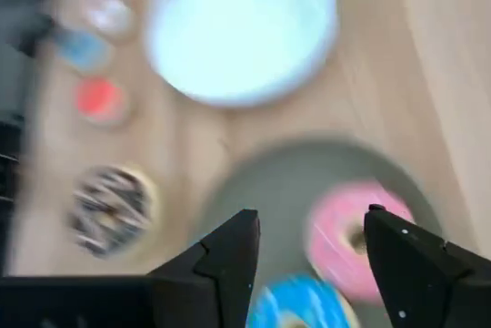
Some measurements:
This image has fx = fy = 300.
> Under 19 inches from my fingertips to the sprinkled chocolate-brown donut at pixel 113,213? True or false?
true
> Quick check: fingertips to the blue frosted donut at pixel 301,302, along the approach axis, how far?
That'd be 2.4 inches.
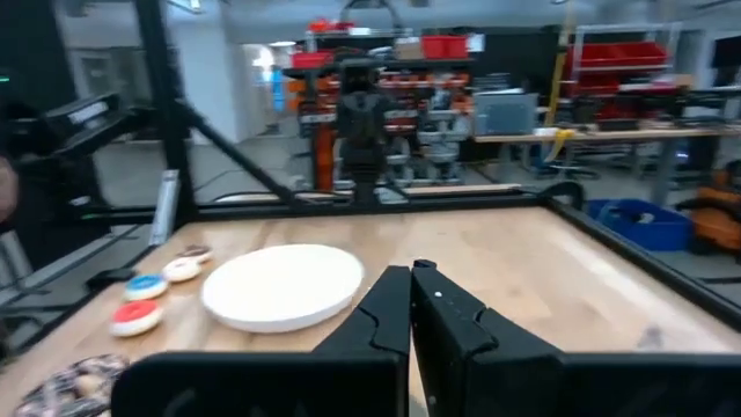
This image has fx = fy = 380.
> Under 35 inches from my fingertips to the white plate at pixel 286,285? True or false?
true
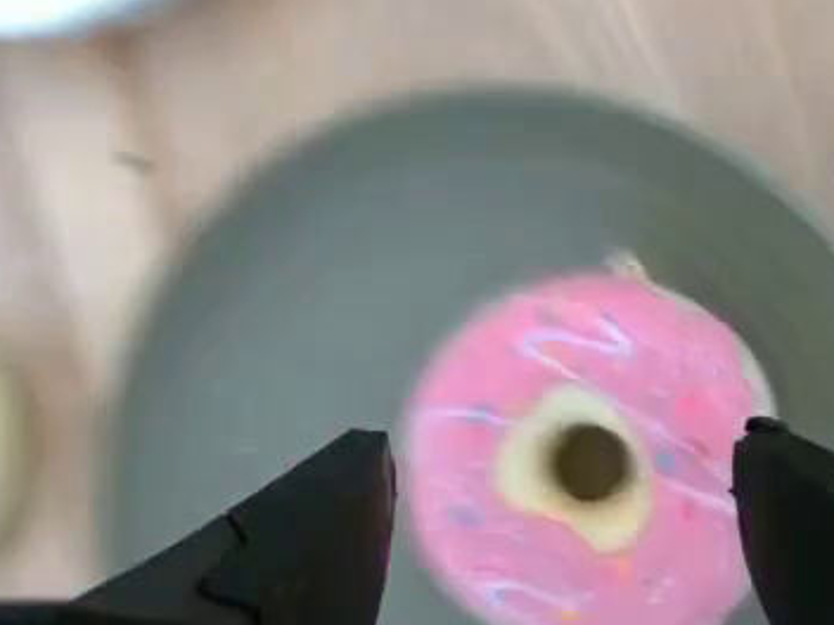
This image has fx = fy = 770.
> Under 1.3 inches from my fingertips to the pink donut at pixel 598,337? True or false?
false
